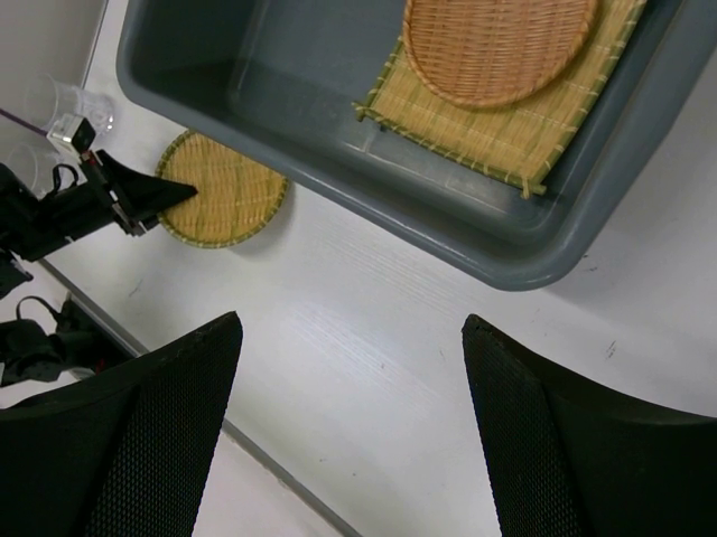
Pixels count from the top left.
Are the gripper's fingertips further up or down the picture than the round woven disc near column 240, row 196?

Down

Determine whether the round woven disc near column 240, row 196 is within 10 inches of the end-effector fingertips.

No

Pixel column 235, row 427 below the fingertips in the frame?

Yes

